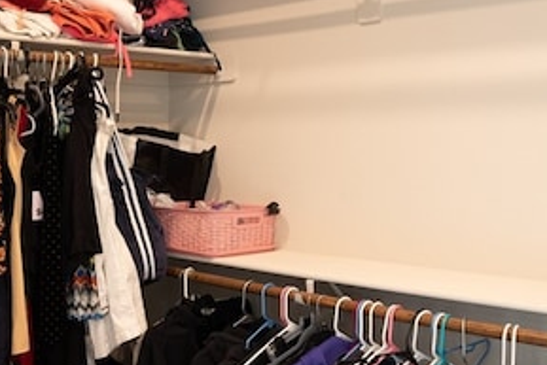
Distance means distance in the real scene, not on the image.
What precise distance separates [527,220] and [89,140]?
1197 millimetres

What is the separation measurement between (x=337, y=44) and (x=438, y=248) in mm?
724

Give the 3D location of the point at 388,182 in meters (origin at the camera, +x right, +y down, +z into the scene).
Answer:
(0.35, 0.00, 2.58)

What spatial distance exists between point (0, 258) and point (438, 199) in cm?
124

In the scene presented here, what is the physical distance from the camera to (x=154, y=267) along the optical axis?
2444 mm

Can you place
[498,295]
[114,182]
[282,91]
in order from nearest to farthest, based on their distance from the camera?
[498,295]
[114,182]
[282,91]

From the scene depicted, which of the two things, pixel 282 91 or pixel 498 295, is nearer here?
pixel 498 295

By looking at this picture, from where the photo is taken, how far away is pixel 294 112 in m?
2.84

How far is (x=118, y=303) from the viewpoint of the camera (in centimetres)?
231

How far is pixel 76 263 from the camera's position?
7.30 ft

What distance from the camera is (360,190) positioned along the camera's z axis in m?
2.66

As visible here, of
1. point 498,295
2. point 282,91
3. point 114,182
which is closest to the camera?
point 498,295

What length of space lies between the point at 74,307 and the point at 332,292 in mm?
789

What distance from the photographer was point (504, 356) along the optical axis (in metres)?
2.20

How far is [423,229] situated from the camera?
2503mm

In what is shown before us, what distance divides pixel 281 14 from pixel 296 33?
96 millimetres

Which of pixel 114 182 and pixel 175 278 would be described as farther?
pixel 175 278

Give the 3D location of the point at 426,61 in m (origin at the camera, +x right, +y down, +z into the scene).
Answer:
(0.44, -0.35, 2.48)

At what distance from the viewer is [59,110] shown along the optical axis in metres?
2.32

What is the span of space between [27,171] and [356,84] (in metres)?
1.05

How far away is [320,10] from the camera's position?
2744 millimetres

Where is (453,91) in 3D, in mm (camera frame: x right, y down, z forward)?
(502, -255, 2423)
